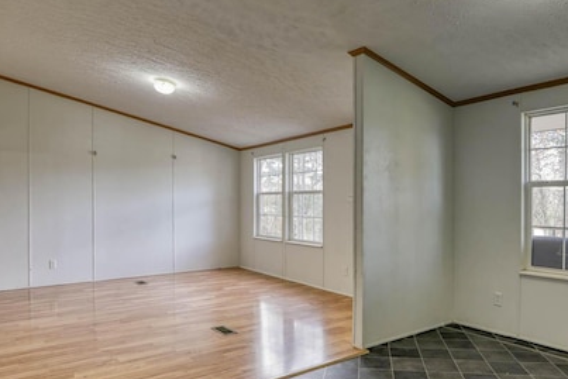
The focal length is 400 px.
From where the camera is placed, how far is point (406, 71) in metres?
3.62

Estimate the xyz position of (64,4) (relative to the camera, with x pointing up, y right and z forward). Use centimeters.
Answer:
(151, -179, 348)

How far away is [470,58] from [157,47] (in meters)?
2.83

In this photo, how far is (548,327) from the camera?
3.31 metres

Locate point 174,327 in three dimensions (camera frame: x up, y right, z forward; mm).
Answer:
(-1381, -1080, 4021)

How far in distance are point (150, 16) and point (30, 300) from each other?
12.9 ft

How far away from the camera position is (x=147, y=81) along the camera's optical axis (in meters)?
5.03

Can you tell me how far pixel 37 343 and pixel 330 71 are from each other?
3.62m

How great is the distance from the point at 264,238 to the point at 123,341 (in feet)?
12.3

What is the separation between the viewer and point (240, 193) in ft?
26.1

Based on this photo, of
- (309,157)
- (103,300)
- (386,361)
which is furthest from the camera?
(309,157)

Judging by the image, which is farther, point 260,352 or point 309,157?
point 309,157

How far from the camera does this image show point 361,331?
130 inches

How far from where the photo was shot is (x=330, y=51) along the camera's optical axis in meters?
3.45

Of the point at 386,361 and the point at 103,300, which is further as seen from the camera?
the point at 103,300

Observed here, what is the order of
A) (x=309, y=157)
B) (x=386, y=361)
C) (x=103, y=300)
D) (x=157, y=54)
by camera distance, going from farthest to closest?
1. (x=309, y=157)
2. (x=103, y=300)
3. (x=157, y=54)
4. (x=386, y=361)

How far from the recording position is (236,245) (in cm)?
790

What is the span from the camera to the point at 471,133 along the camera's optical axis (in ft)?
13.0

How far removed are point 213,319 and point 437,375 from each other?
94.2 inches

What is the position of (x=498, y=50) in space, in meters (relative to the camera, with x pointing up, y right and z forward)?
(1.07, 1.65, 3.00)

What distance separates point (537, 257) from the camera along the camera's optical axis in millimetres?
3481

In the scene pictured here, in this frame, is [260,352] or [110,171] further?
[110,171]

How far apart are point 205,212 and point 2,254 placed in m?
3.05
